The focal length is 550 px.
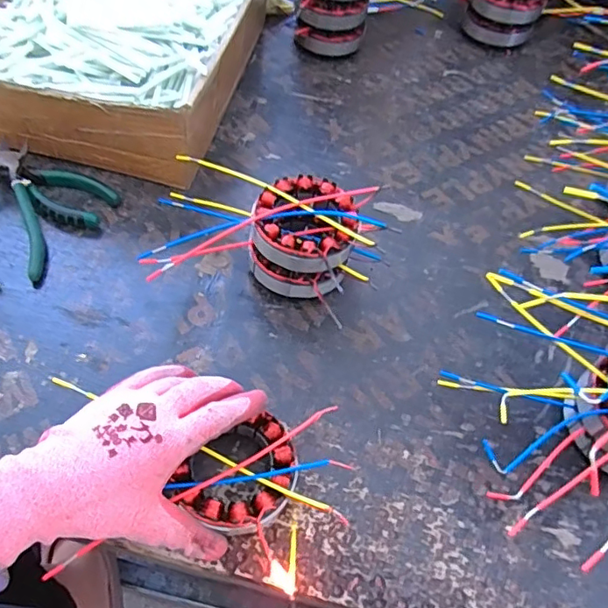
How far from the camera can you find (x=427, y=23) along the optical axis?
2.509ft

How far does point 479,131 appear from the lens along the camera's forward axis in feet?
2.11

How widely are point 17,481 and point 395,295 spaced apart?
333 millimetres

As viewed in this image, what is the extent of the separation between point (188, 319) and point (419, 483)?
21.9cm

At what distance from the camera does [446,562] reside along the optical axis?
364mm

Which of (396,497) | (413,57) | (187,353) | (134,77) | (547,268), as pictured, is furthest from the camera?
(413,57)

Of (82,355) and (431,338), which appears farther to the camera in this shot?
(431,338)

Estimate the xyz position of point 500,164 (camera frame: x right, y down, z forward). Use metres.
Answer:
(0.207, -0.147, 0.613)

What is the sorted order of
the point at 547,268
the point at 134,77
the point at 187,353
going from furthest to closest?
the point at 547,268
the point at 134,77
the point at 187,353

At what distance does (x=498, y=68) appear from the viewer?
0.72 metres

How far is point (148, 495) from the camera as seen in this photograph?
0.30 meters

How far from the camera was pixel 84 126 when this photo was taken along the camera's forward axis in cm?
48.4

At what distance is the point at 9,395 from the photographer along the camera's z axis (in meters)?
0.39

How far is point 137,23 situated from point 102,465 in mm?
412

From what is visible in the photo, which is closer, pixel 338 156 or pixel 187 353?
pixel 187 353

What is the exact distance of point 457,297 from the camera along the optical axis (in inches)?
19.58

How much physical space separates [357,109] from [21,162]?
367 millimetres

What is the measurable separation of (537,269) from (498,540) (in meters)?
0.26

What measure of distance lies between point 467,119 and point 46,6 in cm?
45.1

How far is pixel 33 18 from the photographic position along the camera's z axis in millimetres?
480

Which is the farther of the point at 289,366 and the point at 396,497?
the point at 289,366

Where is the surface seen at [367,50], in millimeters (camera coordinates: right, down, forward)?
(76, -313, 709)

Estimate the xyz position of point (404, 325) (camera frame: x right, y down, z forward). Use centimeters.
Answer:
(8.4, 1.9, 47.3)
